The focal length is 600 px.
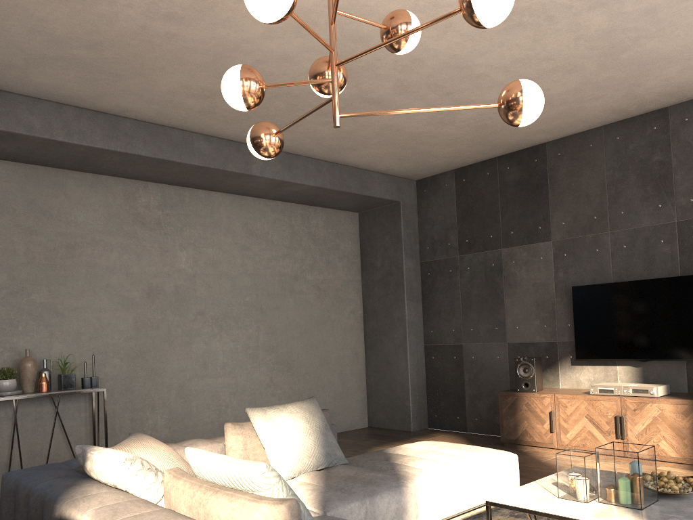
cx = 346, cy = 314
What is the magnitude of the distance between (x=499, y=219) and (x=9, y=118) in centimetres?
468

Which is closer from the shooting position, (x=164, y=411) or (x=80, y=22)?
(x=80, y=22)

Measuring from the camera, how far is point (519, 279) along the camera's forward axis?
20.8 ft

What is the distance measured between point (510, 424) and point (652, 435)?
1.32m

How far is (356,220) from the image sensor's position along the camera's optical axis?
7.70 m

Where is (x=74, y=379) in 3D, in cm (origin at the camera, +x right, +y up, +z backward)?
(-231, -55, -507)

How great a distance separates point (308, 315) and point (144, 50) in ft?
12.3

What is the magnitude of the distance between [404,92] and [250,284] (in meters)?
2.78

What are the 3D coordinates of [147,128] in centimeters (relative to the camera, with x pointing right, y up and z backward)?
(-169, 157, -506)

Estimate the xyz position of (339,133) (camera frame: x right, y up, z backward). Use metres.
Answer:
(-0.07, 1.69, -5.58)

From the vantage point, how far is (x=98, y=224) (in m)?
5.47

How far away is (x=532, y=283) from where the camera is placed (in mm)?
6233

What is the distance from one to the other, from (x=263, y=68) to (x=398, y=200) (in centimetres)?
323

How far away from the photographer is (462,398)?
22.6 feet

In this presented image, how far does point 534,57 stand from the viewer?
4181 millimetres

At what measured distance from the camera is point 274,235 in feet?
22.3

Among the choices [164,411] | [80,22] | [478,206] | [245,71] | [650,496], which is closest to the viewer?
[245,71]

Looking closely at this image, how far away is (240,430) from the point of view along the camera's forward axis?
348 cm

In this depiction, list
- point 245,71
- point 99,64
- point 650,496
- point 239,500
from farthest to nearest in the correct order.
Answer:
point 99,64 > point 650,496 > point 245,71 > point 239,500

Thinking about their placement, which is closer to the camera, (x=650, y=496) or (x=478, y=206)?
(x=650, y=496)

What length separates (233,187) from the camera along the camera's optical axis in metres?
6.20

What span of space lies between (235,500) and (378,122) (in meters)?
4.19
